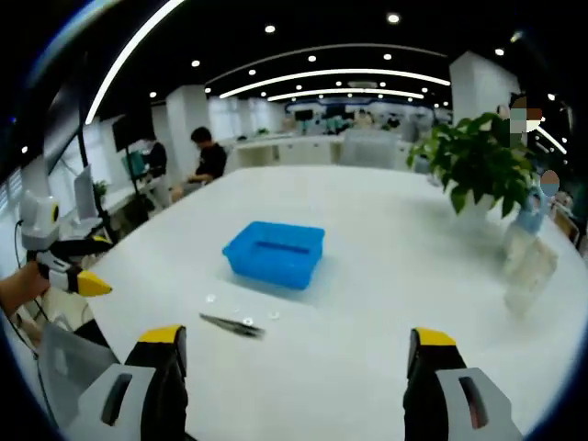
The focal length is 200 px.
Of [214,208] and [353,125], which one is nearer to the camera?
[214,208]

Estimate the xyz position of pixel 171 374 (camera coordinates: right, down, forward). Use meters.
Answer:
(-0.053, 0.059, 0.052)

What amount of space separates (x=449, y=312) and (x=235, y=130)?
18.982ft

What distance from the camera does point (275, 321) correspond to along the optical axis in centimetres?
26.7

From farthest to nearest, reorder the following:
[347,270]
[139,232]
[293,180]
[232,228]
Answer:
[293,180] → [139,232] → [232,228] → [347,270]

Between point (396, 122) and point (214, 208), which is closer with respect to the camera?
point (214, 208)

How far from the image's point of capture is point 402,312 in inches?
9.89

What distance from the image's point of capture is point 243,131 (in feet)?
15.997

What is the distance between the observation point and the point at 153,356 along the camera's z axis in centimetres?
5.5

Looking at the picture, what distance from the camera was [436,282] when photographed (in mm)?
287

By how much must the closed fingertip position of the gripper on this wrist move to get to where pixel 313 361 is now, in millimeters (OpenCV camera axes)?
(17, 101, 83)

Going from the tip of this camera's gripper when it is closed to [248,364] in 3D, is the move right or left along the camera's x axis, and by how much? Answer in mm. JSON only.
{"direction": "left", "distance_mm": 67}

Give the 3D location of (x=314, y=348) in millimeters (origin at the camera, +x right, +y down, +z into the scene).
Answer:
(23, 152, 225)

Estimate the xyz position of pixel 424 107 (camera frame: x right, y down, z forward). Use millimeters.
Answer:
(3530, -3471, 3647)

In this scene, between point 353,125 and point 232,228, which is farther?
point 353,125

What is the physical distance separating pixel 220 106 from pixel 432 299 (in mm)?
5559

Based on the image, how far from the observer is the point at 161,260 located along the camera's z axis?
40.7 centimetres

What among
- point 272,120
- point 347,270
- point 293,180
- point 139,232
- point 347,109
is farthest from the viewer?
point 272,120

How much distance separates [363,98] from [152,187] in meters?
5.328

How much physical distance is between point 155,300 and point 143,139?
2451 mm

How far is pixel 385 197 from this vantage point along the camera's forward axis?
617mm

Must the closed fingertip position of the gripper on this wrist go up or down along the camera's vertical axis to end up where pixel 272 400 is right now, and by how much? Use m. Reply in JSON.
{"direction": "down", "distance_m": 0.134}

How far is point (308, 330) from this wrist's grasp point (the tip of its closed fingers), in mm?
146

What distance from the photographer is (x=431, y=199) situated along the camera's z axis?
23.18 inches

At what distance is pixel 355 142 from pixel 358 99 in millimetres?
4381

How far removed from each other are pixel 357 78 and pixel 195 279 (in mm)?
5318

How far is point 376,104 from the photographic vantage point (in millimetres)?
4166
